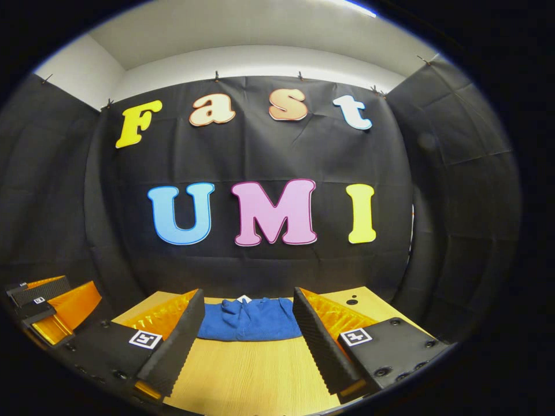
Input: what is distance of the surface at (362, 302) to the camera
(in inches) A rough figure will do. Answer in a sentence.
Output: The surface at (362, 302) appears at a camera distance of 28 in.
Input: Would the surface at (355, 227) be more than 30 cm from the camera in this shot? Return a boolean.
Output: True
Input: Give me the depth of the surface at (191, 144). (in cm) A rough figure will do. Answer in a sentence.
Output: Relative to the camera, the surface at (191, 144) sits at a depth of 73 cm.
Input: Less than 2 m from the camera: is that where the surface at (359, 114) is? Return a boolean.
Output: True
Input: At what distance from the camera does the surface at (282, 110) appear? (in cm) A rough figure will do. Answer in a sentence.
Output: The distance between the lens and the surface at (282, 110) is 73 cm.
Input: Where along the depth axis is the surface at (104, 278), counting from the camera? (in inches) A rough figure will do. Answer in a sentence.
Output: The camera sees the surface at (104, 278) at a depth of 24 in.
